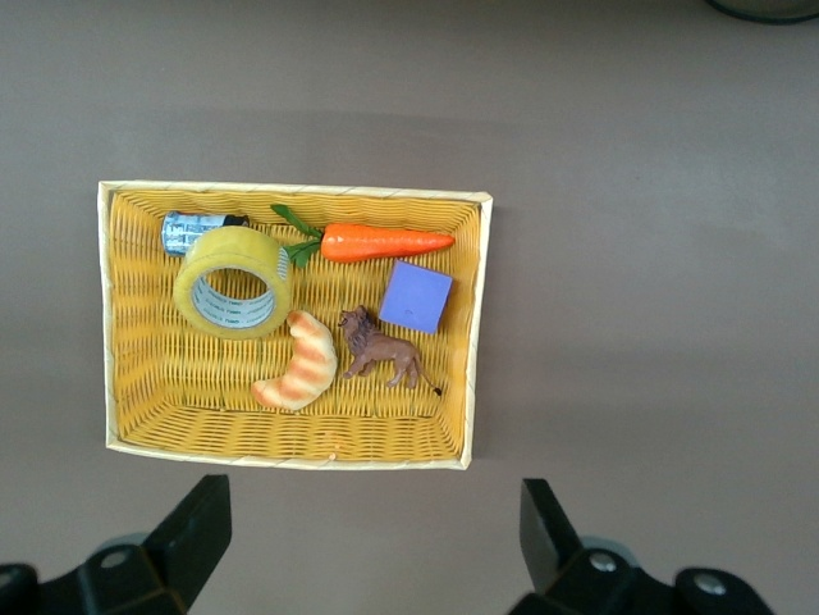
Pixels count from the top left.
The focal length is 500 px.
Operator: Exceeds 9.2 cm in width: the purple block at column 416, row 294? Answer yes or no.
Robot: no
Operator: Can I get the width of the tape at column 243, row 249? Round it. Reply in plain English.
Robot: Probably around 11 cm.
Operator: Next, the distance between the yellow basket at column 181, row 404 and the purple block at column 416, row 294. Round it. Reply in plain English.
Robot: ~30 cm
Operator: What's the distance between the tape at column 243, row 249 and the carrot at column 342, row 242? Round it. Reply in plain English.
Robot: I get 10 cm.
